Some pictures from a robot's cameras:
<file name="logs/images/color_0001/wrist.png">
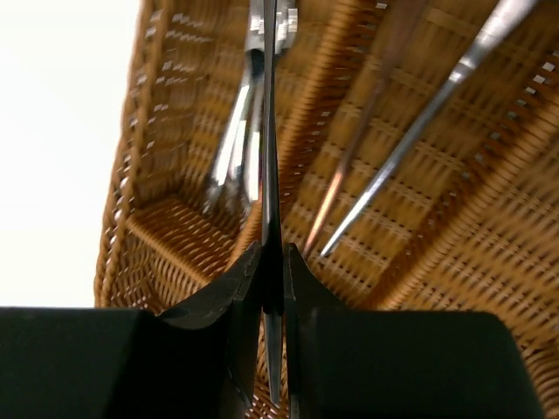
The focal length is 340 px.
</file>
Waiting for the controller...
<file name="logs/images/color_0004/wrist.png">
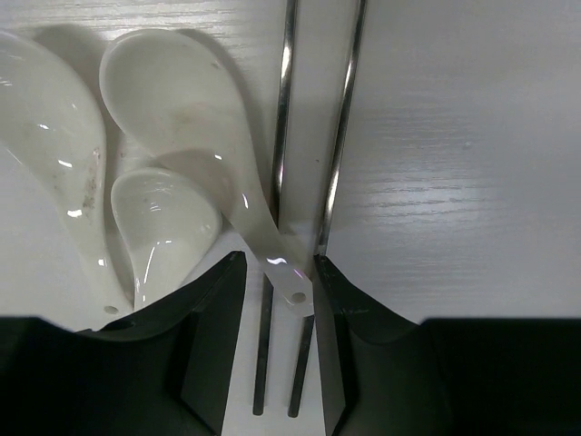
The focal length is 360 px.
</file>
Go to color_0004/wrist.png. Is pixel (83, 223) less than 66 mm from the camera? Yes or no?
No
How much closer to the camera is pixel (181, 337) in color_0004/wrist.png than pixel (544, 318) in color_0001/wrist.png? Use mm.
118 mm
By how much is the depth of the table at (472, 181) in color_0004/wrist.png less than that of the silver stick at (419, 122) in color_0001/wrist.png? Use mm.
29 mm
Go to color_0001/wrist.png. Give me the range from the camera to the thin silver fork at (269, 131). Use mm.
About 140 mm
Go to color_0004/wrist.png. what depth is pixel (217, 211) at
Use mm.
About 138 mm
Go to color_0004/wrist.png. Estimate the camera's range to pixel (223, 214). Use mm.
About 156 mm
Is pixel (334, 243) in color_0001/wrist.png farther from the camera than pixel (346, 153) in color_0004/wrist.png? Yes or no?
Yes
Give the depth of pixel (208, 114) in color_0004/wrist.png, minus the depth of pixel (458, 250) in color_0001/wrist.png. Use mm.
-62 mm
